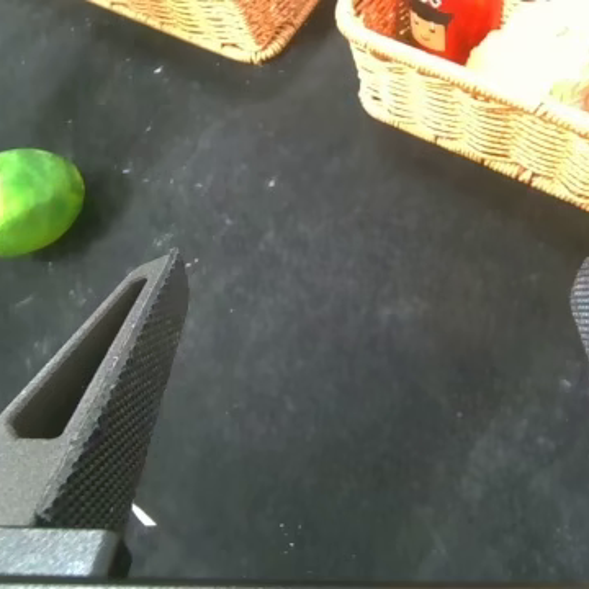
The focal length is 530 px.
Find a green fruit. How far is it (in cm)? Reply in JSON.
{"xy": [13, 202], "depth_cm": 32.6}
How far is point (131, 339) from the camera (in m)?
0.10
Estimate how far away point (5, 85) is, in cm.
45.2
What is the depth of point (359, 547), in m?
0.25
